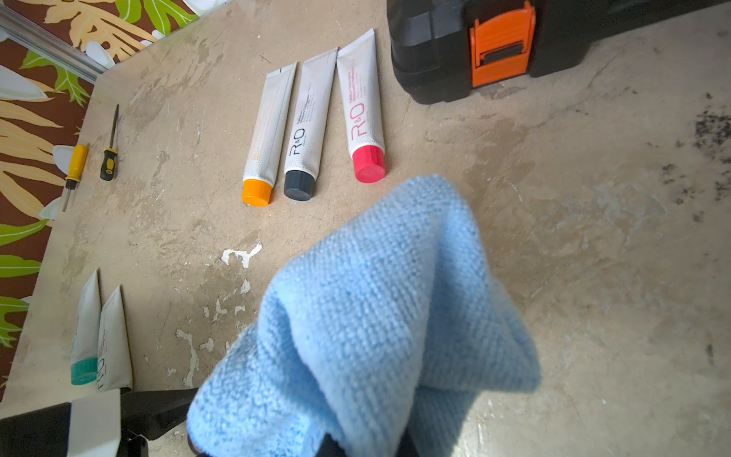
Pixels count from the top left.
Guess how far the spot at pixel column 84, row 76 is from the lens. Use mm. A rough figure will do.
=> 618 millimeters
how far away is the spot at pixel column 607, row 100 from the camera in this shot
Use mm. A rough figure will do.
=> 180 millimeters
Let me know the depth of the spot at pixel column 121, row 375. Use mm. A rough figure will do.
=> 316 millimeters
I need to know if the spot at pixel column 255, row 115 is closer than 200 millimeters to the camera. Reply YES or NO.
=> NO
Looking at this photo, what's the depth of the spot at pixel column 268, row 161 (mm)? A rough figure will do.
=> 278 millimeters
